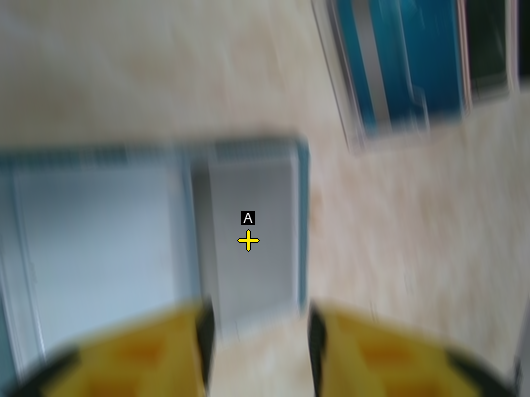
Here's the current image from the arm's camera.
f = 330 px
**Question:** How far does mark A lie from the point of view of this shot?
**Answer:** About 0.162 m

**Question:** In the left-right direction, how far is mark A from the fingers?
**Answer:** 0.007 m left

